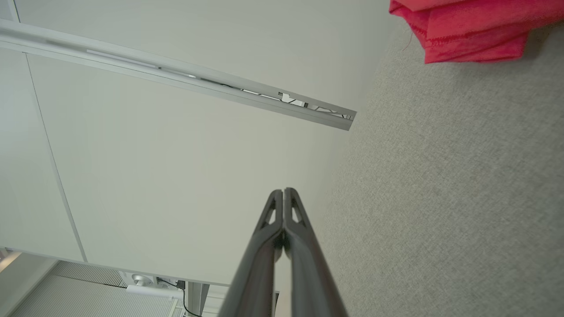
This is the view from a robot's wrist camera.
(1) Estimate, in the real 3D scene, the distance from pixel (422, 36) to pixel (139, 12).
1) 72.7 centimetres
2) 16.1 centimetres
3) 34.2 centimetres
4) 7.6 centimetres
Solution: 1
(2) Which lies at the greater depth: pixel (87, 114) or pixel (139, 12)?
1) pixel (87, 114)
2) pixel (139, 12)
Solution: 1
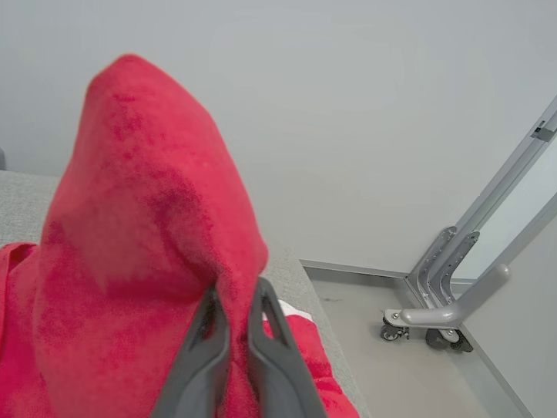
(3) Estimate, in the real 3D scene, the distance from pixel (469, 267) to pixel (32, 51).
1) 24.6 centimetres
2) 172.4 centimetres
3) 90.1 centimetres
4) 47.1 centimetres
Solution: 3
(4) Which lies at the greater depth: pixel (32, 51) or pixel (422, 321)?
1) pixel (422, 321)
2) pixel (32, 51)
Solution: 1
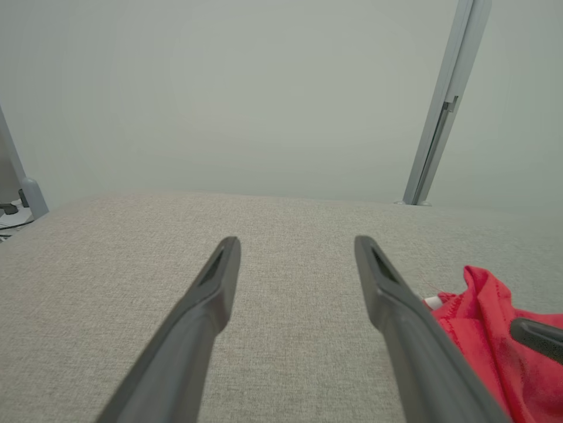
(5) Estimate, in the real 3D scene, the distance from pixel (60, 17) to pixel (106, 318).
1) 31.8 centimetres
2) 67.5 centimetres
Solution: 2
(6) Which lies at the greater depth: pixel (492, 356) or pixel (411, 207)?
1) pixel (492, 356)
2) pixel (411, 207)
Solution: 2
